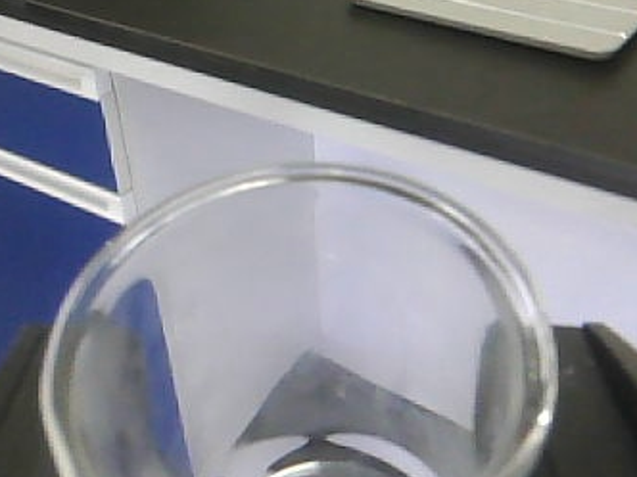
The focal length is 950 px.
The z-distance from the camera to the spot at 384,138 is 68 cm.
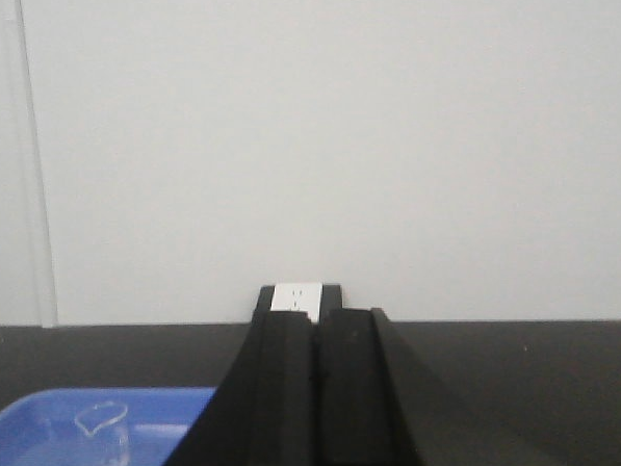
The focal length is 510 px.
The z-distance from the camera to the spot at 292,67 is 88 cm.
